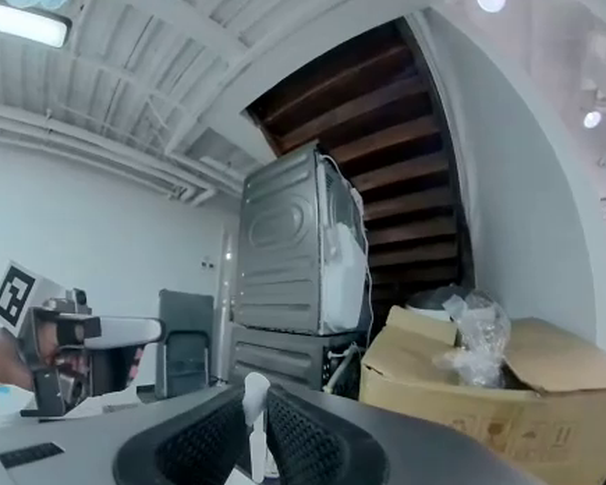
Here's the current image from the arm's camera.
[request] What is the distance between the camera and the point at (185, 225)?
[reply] 2.24 meters
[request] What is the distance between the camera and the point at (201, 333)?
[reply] 1.90 meters
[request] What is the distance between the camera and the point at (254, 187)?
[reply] 1.11 meters
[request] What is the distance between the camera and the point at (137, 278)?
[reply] 1.64 meters
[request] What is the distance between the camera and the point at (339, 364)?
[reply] 0.70 meters
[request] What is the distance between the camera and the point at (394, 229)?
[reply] 1.96 meters
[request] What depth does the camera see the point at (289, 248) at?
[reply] 0.87 meters
